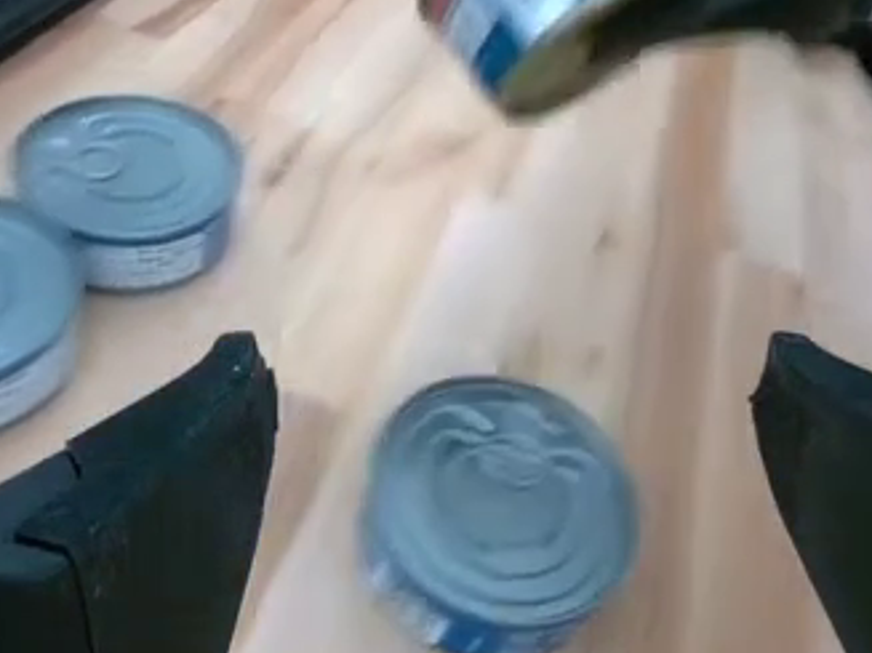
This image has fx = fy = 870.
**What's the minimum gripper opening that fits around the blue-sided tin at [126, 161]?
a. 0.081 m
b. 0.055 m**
a. 0.081 m

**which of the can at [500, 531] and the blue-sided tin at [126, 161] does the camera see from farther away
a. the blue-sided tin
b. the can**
a. the blue-sided tin

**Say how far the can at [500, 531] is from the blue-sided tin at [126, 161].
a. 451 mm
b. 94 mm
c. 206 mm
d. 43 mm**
c. 206 mm

